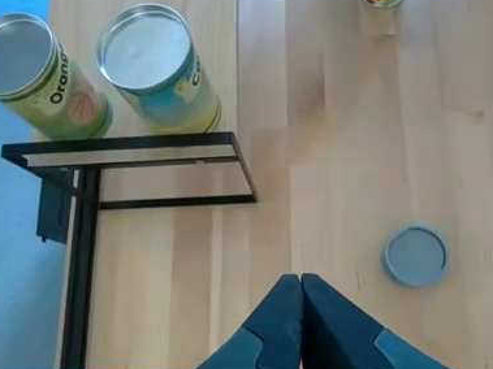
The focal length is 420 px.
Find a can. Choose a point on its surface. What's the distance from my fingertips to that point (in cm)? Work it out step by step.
Where the fingertips would meet: at (296, 292), depth ≈ 11.0 cm
Can: at (21, 69), depth ≈ 30.2 cm
Forward = object depth − fingertip depth = 30.2 − 11.0 = 19.2 cm
Right of the fingertips ≈ -18.1 cm
Down from the fingertips ≈ -12.7 cm
Straight-line distance = √(forward² + right² + down²) = √(19.2² + (-18.1)² + (-12.7)²) = 29.3 cm
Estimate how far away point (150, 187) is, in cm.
53.0
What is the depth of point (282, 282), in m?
0.10
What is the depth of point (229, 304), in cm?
48.4
